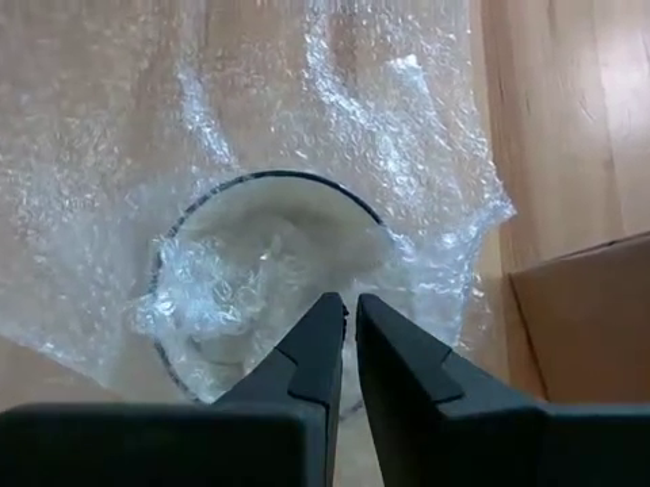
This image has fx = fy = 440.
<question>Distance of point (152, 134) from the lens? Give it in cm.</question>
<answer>23.3</answer>
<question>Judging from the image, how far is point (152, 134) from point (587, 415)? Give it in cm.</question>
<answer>23.9</answer>
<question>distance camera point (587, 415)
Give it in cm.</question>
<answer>3.4</answer>
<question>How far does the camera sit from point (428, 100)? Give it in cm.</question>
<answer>27.2</answer>
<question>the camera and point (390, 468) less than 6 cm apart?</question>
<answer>No.</answer>
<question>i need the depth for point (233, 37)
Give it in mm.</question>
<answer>253</answer>
